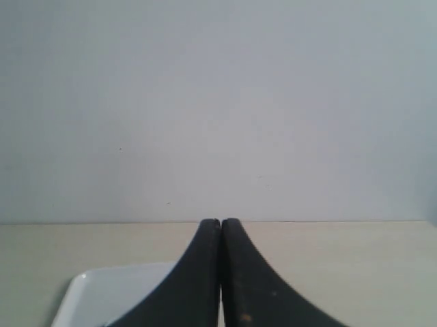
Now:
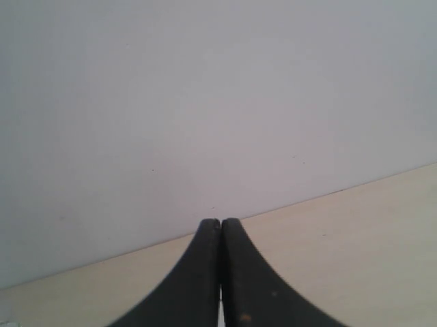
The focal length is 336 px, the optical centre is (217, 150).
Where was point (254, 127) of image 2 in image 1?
[232, 138]
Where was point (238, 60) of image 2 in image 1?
[237, 70]
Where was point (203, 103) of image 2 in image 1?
[191, 99]
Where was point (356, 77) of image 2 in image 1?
[337, 121]
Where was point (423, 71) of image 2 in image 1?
[396, 134]
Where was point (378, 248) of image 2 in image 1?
[314, 284]
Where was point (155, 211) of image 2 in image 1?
[109, 190]
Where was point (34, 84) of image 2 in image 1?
[25, 24]
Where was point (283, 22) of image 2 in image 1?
[289, 49]
